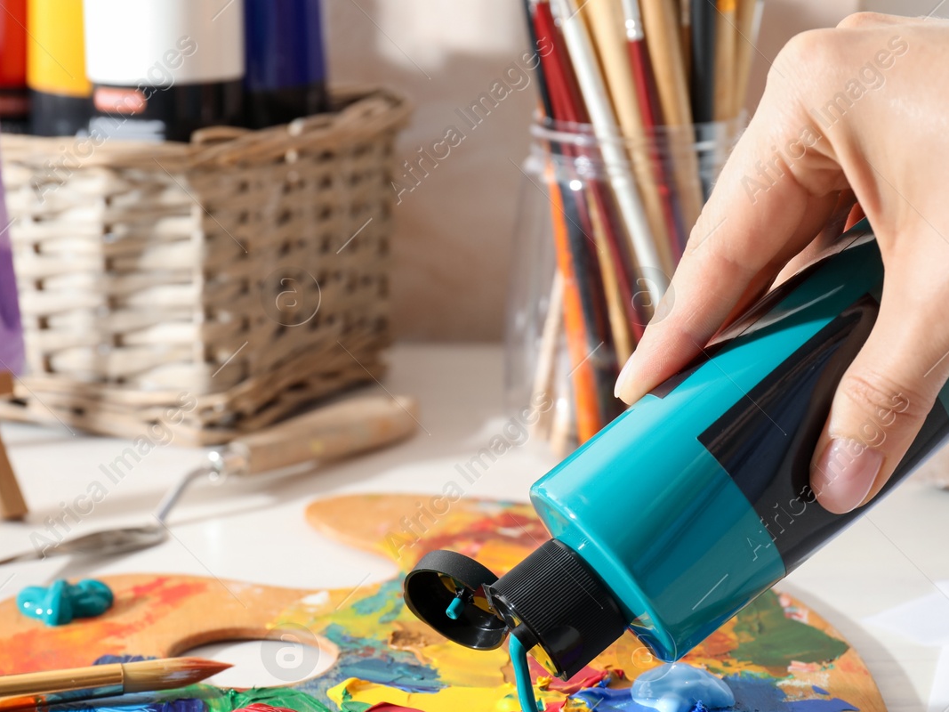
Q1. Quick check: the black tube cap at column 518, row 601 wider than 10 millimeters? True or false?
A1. True.

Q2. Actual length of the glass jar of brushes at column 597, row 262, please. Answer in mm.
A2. 124 millimeters.

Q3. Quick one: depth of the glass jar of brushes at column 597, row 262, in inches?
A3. 29.2 inches.

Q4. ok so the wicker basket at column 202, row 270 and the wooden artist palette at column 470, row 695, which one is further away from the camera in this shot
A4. The wicker basket.

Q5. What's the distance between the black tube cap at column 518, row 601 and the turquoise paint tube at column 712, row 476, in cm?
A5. 6.2 centimeters.

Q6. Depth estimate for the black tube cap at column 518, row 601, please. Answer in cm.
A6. 52.6 centimeters.

